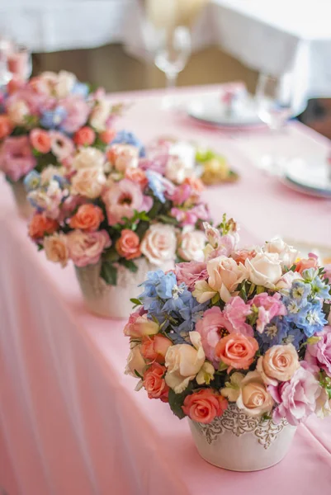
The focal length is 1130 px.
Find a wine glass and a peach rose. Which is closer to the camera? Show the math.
Wine glass: at (274, 113), depth: about 257.0 cm
Peach rose: at (184, 363), depth: about 138.9 cm
Comparison: 138.9 < 257.0
Closer to the camera: peach rose
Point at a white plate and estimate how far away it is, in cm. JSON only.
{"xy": [219, 113], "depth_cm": 294.8}
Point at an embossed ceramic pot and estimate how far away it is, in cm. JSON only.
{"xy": [242, 440], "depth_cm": 145.6}
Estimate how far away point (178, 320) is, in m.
1.449
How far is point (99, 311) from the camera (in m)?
1.864
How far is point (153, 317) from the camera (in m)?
1.445
